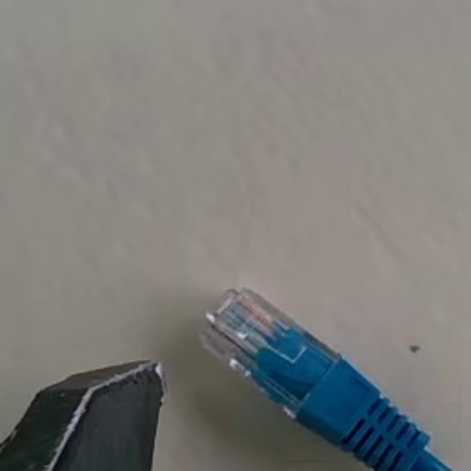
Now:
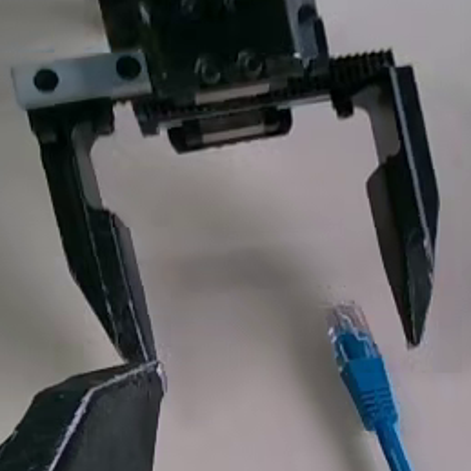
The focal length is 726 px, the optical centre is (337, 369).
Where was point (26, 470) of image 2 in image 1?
on the gripper
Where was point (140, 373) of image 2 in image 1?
on the gripper
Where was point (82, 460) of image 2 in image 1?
on the gripper
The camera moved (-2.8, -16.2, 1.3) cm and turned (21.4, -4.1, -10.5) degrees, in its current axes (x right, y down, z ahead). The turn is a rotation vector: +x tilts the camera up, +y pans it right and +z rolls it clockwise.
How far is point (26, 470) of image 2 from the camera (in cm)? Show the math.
Match in image 1: it moves with the camera, so can't triangulate
Depth ~ 6.6 cm
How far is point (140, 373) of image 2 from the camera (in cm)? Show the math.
Match in image 1: it moves with the camera, so can't triangulate
Depth ~ 9.5 cm
